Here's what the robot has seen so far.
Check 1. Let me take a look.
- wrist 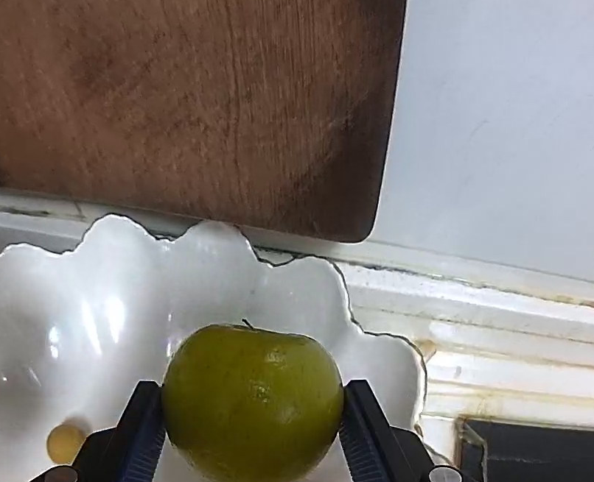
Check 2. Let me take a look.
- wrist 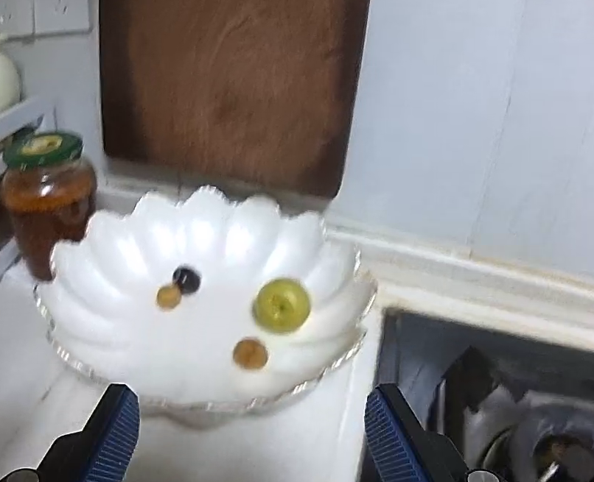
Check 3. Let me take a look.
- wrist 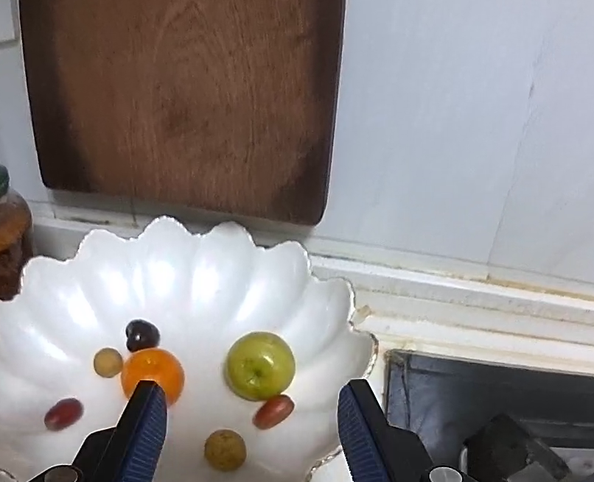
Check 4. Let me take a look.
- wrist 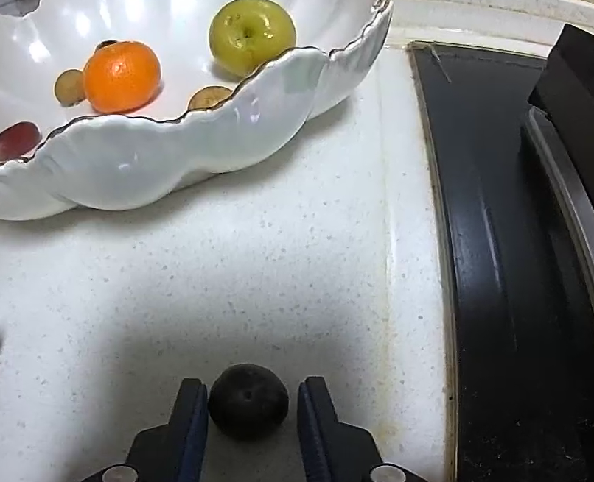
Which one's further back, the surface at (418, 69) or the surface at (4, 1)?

surface at (4, 1)

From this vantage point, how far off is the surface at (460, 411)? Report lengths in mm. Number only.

120

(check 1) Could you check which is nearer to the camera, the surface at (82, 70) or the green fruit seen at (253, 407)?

green fruit seen at (253, 407)

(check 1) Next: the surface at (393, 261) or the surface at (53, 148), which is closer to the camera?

surface at (53, 148)

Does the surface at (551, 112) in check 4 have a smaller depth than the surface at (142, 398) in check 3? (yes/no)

No

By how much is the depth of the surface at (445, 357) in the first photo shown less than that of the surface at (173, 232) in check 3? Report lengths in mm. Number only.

132

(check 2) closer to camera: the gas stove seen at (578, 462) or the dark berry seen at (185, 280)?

gas stove

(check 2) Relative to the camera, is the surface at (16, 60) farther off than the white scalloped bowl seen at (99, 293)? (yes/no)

Yes

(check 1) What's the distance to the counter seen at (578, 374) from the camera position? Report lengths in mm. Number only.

248

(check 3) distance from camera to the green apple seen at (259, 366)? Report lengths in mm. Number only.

293

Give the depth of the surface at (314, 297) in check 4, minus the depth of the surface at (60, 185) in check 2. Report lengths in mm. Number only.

-228

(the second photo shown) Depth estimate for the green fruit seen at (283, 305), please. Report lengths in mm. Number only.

383

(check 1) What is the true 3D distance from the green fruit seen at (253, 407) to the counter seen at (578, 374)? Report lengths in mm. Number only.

251

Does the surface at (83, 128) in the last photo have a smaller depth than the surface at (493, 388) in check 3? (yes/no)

Yes

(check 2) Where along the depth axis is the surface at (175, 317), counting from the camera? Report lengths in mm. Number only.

406

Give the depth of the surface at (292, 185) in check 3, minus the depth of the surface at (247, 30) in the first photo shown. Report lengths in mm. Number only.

197

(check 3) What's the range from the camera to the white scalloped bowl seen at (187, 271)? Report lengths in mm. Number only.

394

